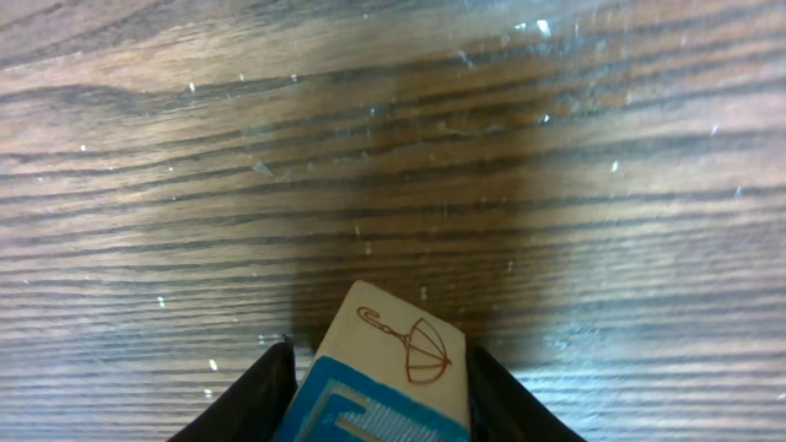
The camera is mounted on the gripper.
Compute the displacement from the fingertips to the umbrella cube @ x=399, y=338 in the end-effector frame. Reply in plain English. Shift 0.2 cm to the right, 1.3 cm up and 0.5 cm back.
